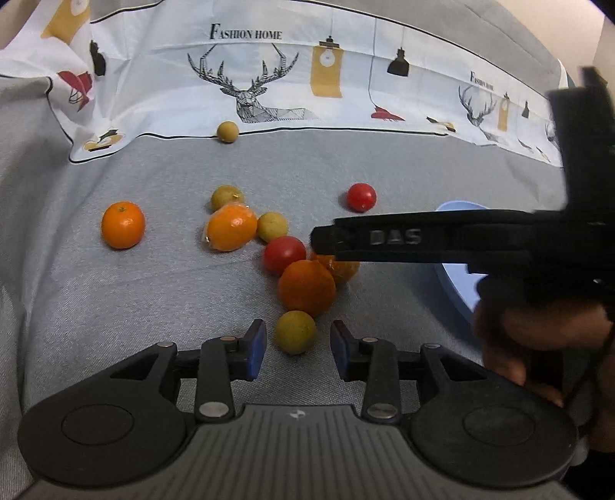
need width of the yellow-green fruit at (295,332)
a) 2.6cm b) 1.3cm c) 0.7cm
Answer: a
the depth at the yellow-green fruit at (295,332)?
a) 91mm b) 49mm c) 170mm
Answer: c
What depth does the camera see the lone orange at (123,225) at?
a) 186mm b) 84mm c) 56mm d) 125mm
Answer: a
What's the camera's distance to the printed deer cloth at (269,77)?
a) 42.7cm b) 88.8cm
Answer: a
